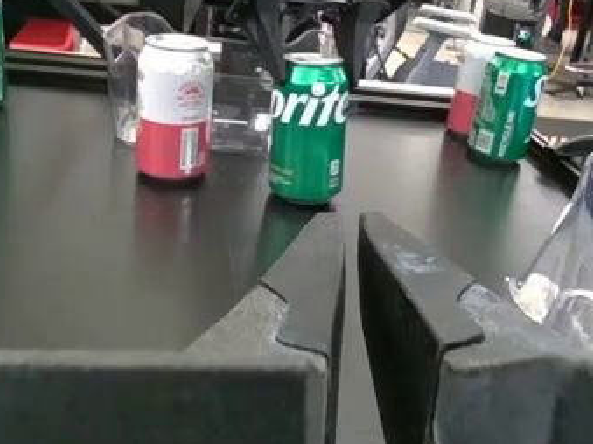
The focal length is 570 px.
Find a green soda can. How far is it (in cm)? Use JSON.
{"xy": [513, 86], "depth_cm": 62.9}
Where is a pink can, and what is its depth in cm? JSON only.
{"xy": [481, 48], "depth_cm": 68.5}
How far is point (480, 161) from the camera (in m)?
0.653
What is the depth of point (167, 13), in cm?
113.0
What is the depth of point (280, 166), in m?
0.496
